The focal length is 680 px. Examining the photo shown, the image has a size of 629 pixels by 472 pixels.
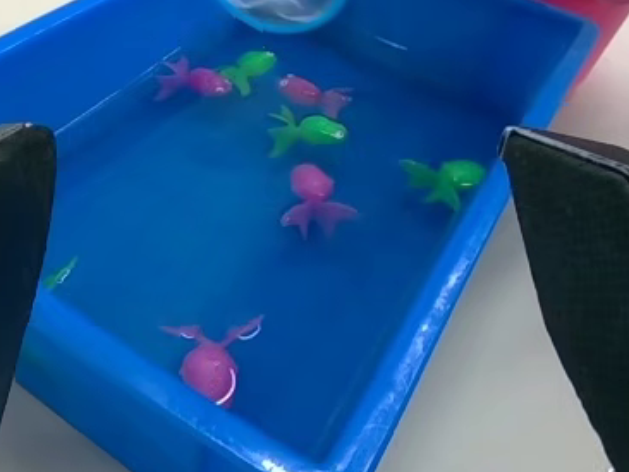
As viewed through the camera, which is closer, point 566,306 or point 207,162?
point 566,306

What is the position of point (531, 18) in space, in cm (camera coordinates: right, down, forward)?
(10.8, -10.9, 34.1)

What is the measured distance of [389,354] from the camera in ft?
0.583

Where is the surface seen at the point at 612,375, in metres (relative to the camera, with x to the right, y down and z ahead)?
(0.032, 0.015, 0.079)

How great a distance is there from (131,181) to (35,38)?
70mm

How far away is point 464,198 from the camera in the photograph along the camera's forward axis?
1.024 ft

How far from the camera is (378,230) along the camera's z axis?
290 mm

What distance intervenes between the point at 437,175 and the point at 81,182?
6.37 inches

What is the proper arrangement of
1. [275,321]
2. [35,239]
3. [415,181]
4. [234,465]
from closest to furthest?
[35,239]
[234,465]
[275,321]
[415,181]

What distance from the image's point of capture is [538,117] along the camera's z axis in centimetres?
26.4

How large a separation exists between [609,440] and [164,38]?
0.298m

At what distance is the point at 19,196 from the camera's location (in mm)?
77

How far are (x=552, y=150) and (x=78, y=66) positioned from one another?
0.243m

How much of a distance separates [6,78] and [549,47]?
25.8 cm

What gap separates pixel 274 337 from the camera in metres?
0.240

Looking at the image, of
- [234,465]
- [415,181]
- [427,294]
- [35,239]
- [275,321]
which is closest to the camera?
[35,239]

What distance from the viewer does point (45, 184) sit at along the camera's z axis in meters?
0.090

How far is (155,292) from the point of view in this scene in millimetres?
240

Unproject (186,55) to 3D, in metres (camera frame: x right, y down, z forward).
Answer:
(-0.069, -0.096, 0.348)

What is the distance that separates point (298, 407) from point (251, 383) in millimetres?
17

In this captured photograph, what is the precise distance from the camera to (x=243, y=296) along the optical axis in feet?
0.820

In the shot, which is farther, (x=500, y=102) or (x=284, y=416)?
(x=500, y=102)

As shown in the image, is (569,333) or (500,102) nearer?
(569,333)
